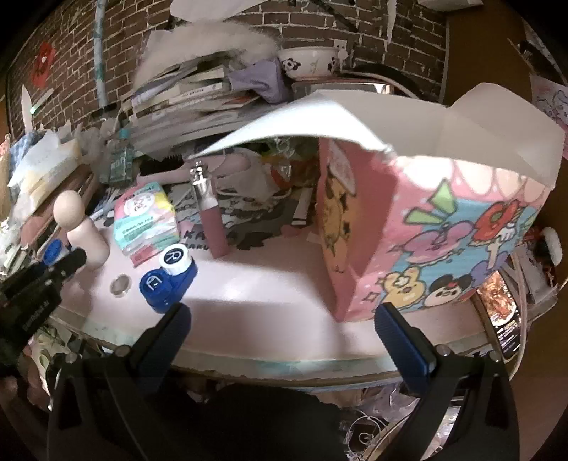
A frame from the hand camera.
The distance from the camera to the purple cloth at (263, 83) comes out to 31.1 centimeters.
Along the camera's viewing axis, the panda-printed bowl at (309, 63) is 26.7 centimeters out.
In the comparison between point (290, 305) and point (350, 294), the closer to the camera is point (350, 294).
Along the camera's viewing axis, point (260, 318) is 16.3 centimeters out.
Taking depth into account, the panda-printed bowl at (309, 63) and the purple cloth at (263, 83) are 9.0 centimeters apart.
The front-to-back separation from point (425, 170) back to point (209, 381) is 6.9 centimeters.
